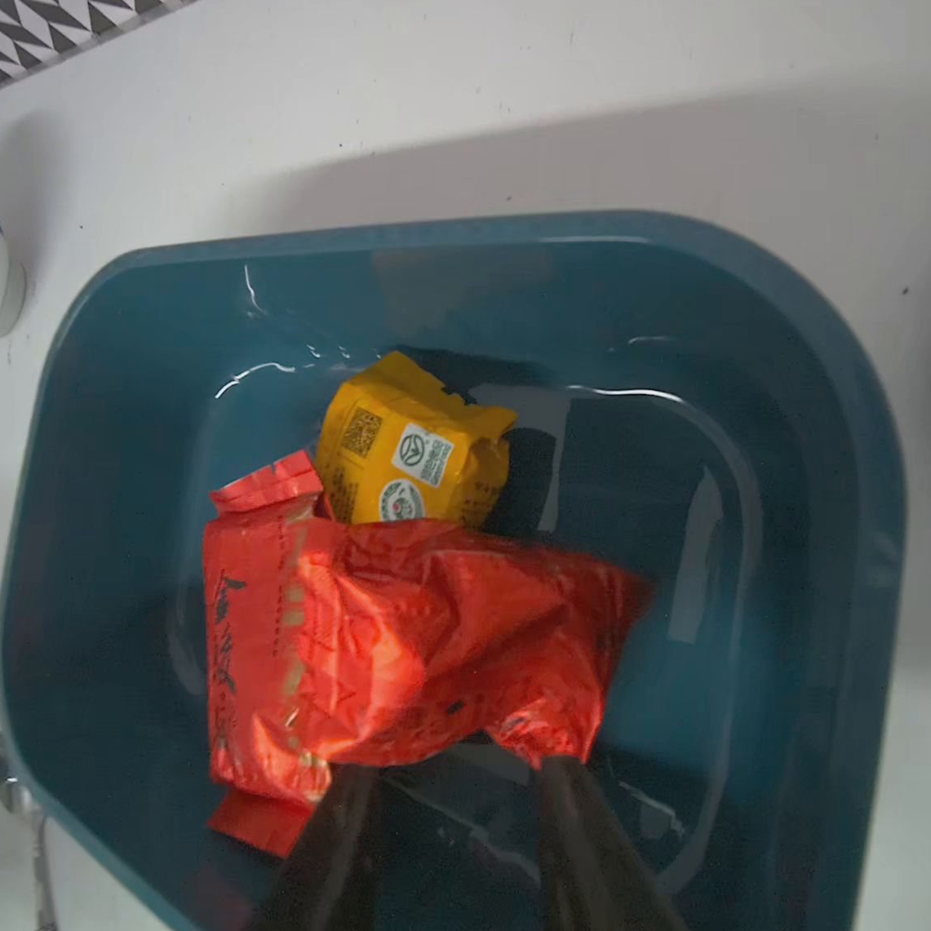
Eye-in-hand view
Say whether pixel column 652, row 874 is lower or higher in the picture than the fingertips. lower
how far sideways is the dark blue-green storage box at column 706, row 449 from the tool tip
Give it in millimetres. right: 79 mm
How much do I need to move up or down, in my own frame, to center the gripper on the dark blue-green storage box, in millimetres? up: 22 mm
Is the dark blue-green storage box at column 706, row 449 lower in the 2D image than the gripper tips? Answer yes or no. no
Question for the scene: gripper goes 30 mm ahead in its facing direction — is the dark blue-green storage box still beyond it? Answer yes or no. yes
